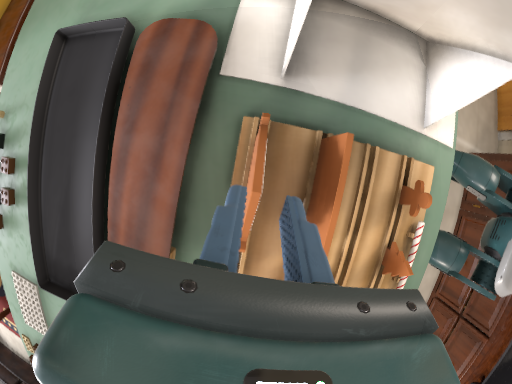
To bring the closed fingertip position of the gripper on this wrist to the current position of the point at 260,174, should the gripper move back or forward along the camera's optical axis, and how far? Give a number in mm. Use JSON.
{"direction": "forward", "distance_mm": 39}

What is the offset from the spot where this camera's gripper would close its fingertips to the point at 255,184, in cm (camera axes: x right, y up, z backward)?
(-0.5, 1.4, -3.2)

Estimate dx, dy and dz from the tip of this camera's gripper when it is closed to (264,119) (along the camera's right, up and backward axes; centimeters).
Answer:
(0.4, 8.0, -7.6)

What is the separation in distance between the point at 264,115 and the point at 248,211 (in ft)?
0.320

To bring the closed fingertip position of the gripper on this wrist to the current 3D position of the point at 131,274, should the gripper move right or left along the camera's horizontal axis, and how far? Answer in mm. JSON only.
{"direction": "left", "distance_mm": 38}

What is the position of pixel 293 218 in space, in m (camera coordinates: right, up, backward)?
(0.020, -0.014, -0.124)

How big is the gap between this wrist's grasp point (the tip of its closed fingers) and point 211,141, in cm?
18.3

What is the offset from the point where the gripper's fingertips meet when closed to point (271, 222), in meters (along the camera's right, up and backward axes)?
(0.016, -0.033, -0.162)

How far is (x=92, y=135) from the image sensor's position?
0.953ft

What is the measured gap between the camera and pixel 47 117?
10.99 inches

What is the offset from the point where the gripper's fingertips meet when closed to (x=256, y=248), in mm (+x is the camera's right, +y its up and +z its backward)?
(-4, -70, -166)

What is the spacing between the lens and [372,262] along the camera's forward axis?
33.3cm

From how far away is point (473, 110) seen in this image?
1.046 meters

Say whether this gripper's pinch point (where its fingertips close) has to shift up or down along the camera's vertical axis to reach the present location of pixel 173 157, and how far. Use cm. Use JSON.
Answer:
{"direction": "up", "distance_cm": 5.0}

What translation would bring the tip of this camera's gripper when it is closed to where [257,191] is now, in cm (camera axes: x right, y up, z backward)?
(-0.4, 0.8, -2.8)

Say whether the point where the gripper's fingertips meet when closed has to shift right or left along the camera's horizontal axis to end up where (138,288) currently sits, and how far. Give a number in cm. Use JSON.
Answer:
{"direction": "left", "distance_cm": 3.4}

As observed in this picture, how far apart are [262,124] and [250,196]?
87mm

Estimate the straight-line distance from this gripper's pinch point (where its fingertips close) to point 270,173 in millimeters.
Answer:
158

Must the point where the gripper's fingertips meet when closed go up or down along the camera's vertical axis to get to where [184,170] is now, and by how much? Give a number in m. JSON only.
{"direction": "up", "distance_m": 0.035}
